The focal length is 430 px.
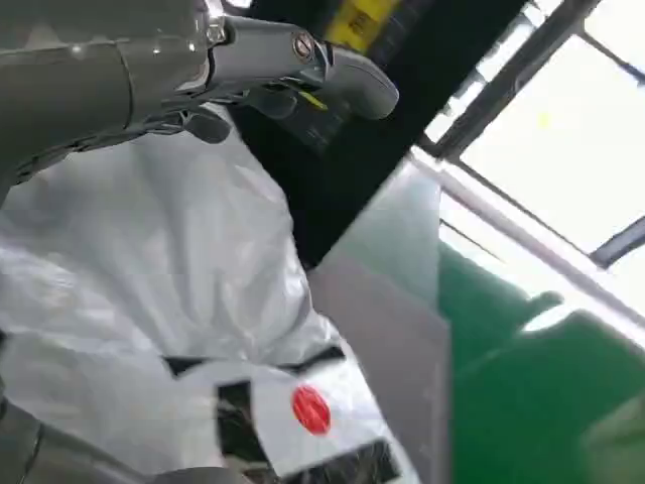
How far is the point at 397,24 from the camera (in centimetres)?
25.3

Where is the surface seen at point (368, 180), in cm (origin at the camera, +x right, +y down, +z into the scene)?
(3.3, -4.4, 31.8)

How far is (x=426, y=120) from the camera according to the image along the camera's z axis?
0.284m

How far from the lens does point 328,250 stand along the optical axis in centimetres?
35.7

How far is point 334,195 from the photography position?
0.333 meters

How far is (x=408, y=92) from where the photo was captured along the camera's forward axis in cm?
27.5

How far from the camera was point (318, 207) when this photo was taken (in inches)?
13.50

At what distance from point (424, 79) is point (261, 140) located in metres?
0.124

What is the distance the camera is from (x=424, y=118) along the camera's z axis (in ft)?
0.931

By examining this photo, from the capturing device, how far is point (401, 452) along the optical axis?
0.264 m

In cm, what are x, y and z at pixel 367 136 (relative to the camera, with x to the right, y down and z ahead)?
(3.0, -7.2, 29.9)

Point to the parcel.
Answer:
(158, 262)
